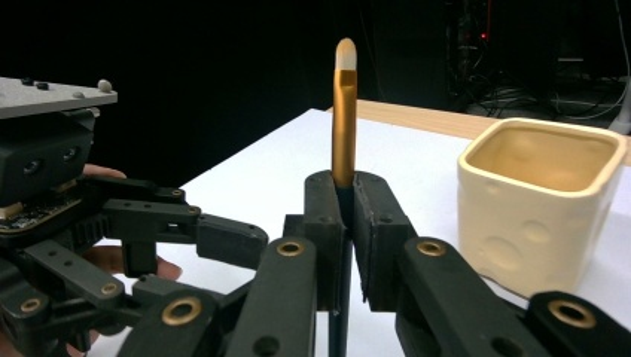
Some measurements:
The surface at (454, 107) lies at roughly 162.8 cm from the camera.
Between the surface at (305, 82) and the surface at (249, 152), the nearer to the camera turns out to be the surface at (249, 152).
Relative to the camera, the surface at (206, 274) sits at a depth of 35.2 cm.
